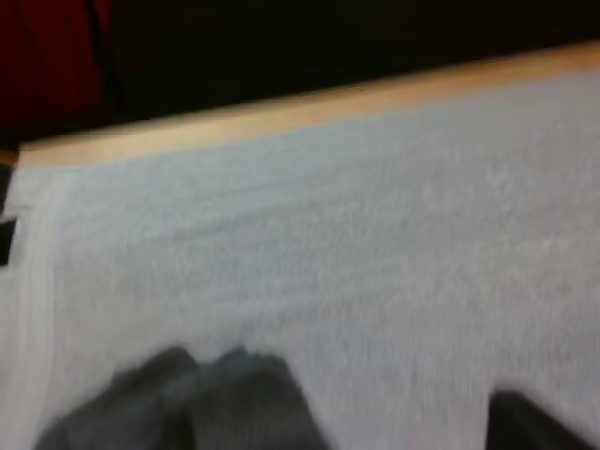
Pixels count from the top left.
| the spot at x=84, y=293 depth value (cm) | 49.2 |
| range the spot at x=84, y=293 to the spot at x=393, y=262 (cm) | 26.6 |
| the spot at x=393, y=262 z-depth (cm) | 49.4 |
